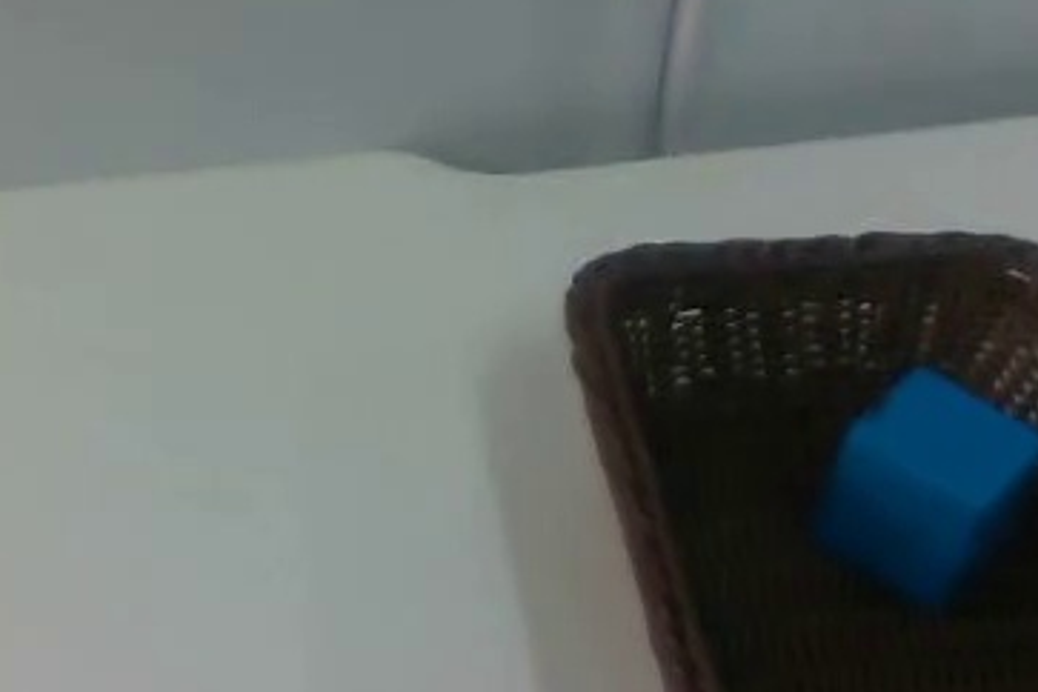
width of the large blue cube located at (x=927, y=481)?
A: 1.6 inches
B: 1.1 inches
C: 0.7 inches
D: 2.4 inches
D
Taking depth into account, what's the distance between the dark brown woven rectangular basket located at (x=676, y=584) and the large blue cube located at (x=927, y=481)?
A: 3.9 inches
B: 1.9 inches
C: 8.2 inches
A
